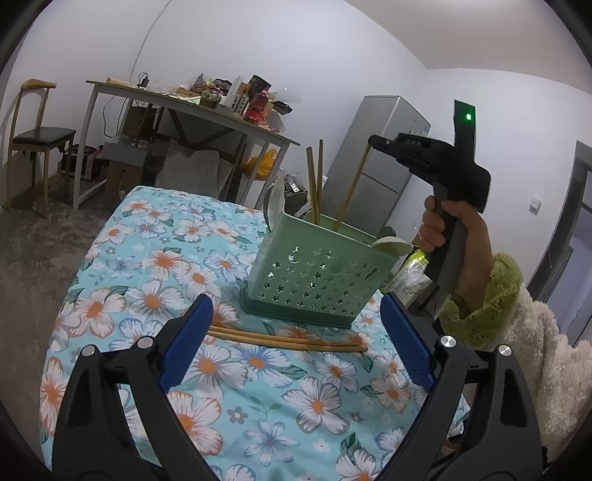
- Which has more distance from the camera: the spot at pixel 449,285 or the spot at pixel 367,70? Format: JSON
- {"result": "spot at pixel 367,70"}
- Which is the more distant of the spot at pixel 242,333 and the spot at pixel 336,185? Format: JSON
- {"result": "spot at pixel 336,185"}
- Say how far the spot at pixel 242,333 is from the spot at pixel 175,117. (in feet) Format: JSON
- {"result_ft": 6.5}
- The spot at pixel 449,285 and the spot at pixel 367,70: distance? (in feet) Format: JSON
- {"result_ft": 9.1}
